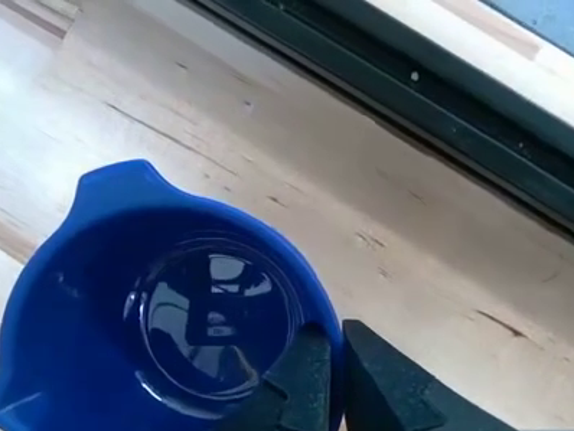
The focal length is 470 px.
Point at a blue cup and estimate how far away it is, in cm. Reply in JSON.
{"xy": [165, 296], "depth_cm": 14.3}
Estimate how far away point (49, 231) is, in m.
0.15
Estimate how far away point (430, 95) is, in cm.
12.2
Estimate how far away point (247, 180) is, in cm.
14.4
